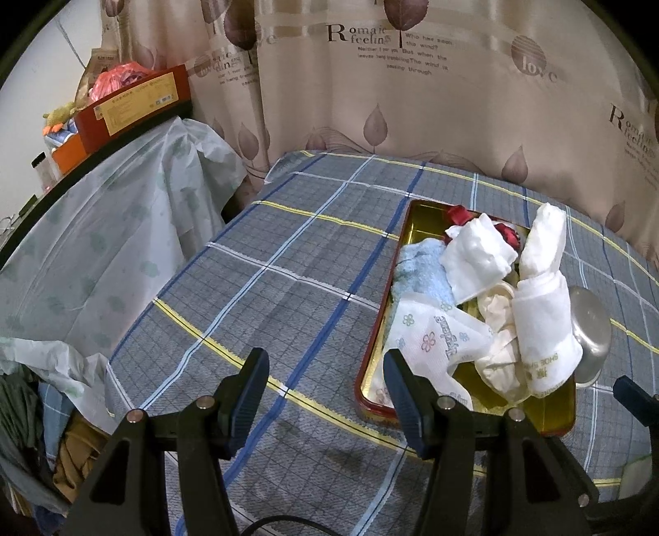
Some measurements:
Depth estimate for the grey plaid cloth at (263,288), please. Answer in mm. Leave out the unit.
264
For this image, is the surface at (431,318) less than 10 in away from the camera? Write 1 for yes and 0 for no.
1
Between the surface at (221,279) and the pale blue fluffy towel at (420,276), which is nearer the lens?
pale blue fluffy towel at (420,276)
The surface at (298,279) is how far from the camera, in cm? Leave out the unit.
26.8
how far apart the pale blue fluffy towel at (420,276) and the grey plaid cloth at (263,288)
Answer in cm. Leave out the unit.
15.9
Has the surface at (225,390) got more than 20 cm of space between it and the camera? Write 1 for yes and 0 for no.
0
